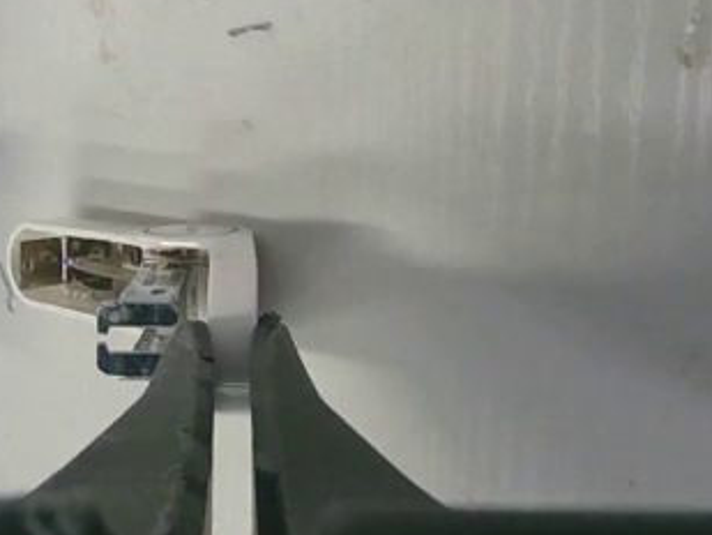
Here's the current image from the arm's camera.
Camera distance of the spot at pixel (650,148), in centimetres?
13.7 centimetres.
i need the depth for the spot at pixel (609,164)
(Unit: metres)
0.142 metres.
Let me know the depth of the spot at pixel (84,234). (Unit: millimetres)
204 millimetres.
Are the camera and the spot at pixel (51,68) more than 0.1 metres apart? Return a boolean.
True
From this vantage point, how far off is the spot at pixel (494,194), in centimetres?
15.6 centimetres.
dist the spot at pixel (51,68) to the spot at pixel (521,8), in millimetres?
145 millimetres.
